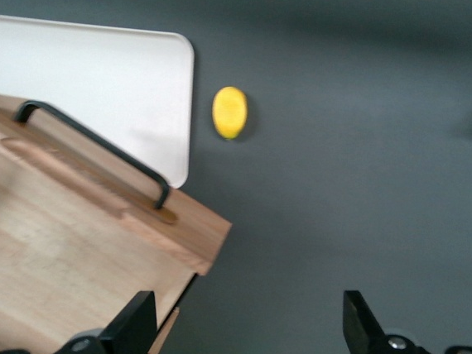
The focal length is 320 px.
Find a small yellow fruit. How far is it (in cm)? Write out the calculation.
Location: (230, 104)
Edges: (229, 87), (229, 139)
Size in the image = 139 − 87 = 52 px
Actual size ≈ 8.5 cm
Depth = focal length × actual size ÷ size in the image = 320 × 8.5 ÷ 52 = 52.3 cm
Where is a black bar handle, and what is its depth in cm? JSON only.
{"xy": [26, 110], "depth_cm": 30.7}
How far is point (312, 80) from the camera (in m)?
0.547
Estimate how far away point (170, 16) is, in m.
0.531
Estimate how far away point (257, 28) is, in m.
0.532
